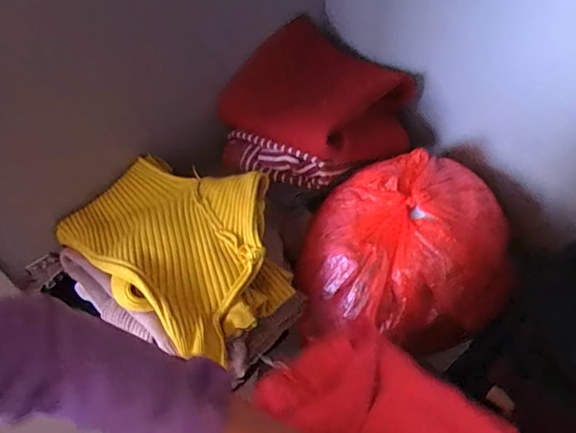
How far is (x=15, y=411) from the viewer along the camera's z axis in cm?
27.7

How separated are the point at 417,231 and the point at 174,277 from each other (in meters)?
0.290

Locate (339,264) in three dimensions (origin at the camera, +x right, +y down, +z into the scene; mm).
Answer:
(63, 59, 576)

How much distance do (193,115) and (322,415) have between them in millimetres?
528

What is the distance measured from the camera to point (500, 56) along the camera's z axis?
71.2 centimetres

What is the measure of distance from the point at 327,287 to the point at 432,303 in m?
0.127

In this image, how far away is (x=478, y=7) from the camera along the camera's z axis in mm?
679

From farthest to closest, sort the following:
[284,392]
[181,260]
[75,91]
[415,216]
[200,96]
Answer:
[200,96]
[75,91]
[415,216]
[181,260]
[284,392]

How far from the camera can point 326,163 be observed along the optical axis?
2.028 ft

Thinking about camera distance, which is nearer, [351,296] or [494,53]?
[351,296]

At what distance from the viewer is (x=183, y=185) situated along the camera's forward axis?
605mm

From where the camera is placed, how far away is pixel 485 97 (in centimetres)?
75.8

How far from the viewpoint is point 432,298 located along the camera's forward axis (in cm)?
56.4

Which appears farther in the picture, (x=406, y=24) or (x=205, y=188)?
(x=406, y=24)

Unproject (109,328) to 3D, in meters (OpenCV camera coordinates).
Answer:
(-0.123, 0.077, 0.325)

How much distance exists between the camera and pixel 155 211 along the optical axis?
1.892 ft

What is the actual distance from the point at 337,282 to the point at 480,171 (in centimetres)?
29.9

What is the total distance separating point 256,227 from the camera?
0.537 meters

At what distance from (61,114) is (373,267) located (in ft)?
1.609

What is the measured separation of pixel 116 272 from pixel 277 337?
20.5cm

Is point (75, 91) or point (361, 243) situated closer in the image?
point (361, 243)

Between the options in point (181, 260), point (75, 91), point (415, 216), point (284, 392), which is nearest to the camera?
point (284, 392)

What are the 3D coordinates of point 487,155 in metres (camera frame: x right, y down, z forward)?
(0.294, -0.089, 0.694)
